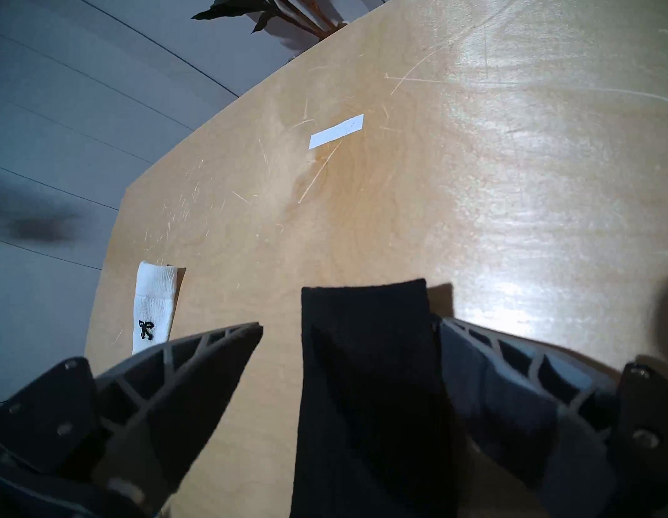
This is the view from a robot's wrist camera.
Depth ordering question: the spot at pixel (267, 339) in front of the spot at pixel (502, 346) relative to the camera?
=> no
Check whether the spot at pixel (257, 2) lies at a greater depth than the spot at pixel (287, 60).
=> no
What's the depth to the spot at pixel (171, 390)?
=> 69 mm or so.
